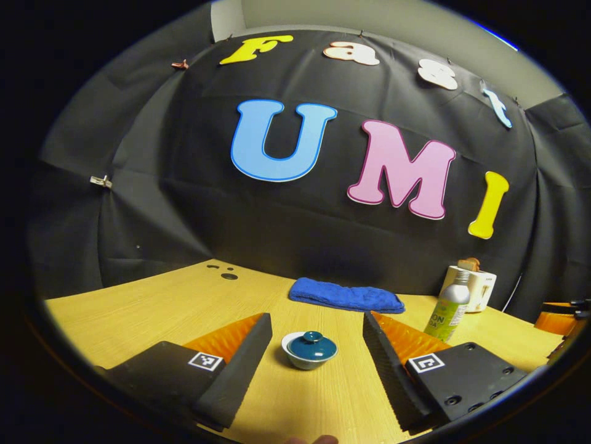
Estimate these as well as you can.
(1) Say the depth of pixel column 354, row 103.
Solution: ~61.4 centimetres
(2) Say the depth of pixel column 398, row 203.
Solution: ~63.8 centimetres
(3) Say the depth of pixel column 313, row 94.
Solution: ~62.1 centimetres
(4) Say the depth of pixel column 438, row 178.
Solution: ~60.5 centimetres
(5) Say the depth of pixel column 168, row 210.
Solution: ~70.2 centimetres
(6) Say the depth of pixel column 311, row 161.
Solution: ~64.8 centimetres
